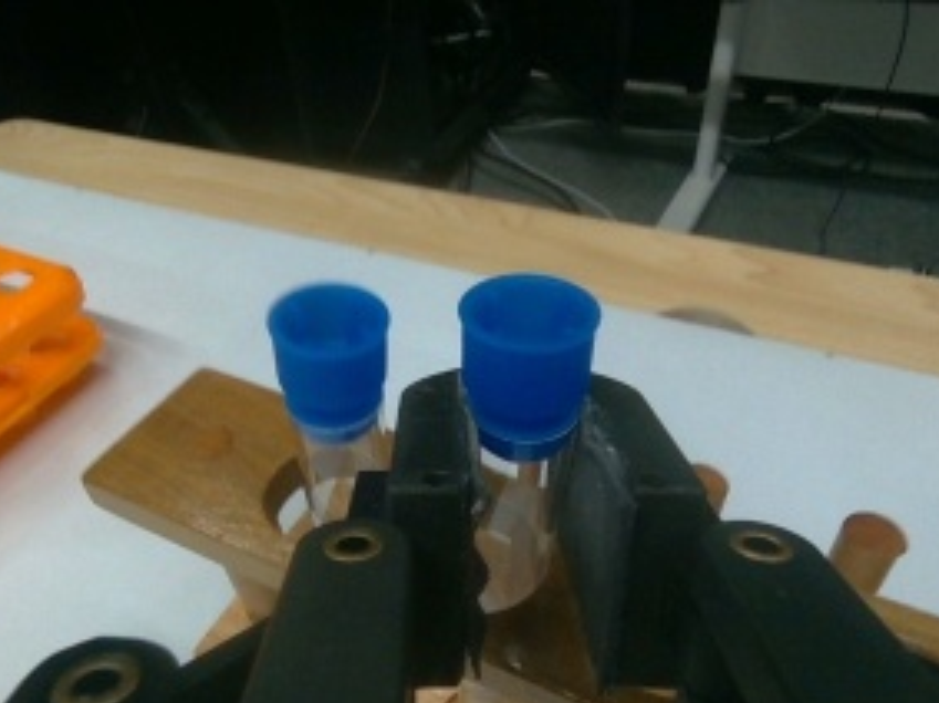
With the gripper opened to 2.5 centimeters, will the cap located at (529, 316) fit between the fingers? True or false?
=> true
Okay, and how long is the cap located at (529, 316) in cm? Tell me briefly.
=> I'd say 1.9 centimeters.
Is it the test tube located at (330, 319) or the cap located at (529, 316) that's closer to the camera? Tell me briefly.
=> The cap is nearer the lens.
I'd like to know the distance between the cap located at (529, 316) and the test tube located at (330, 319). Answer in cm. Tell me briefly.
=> Roughly 3.6 centimeters.
